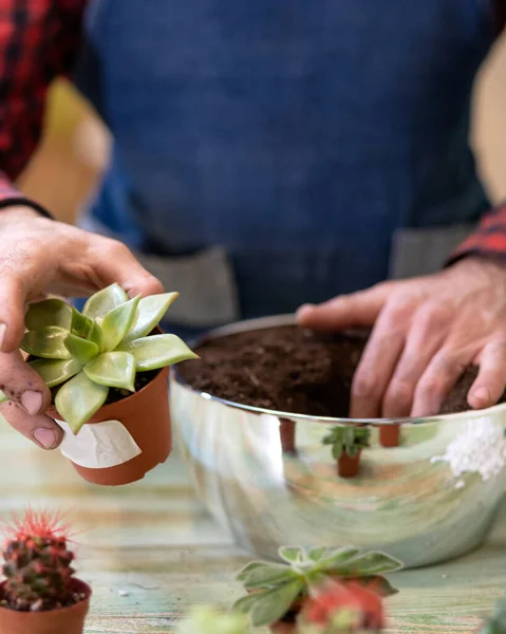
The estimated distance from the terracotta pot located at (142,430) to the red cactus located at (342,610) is 16.9 cm.
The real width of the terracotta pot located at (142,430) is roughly 6.7 cm.
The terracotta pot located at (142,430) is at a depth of 63.7 cm.
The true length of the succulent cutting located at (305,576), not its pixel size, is 8.1 cm.
